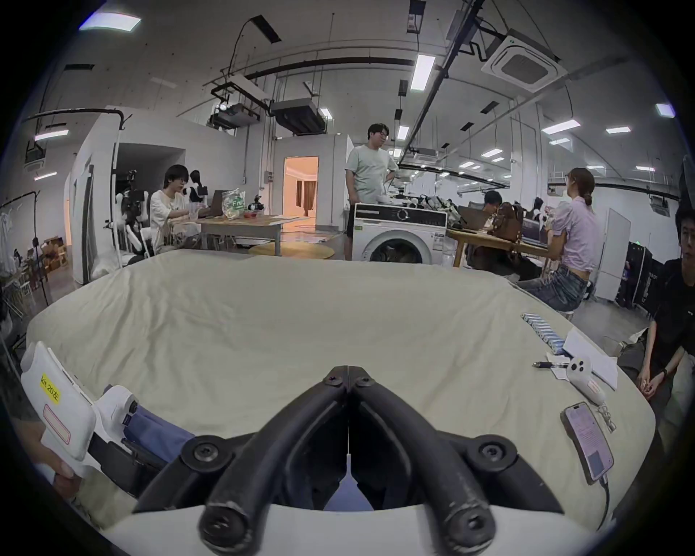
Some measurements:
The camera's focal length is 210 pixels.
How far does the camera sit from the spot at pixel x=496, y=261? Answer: 1.56 m
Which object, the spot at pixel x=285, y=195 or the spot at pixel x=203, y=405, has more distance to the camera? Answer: the spot at pixel x=285, y=195
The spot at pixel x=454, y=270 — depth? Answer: 0.93 m
